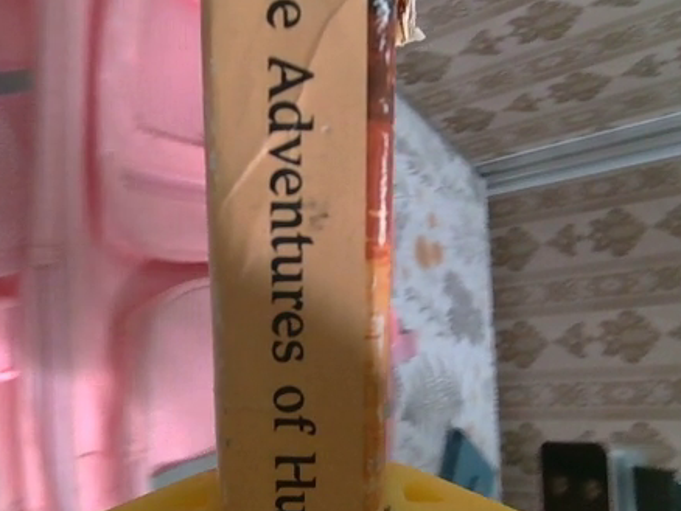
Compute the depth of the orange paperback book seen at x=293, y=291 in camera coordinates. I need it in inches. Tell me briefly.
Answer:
Maybe 2.3 inches.
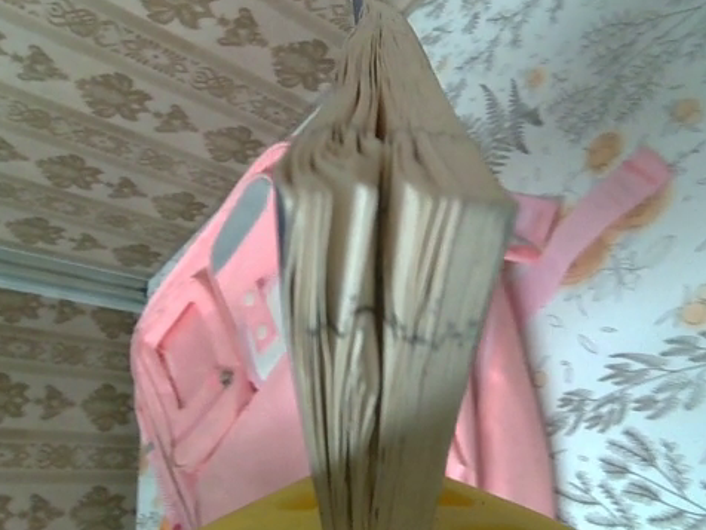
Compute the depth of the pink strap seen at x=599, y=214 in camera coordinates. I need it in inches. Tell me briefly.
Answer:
Maybe 12.4 inches.
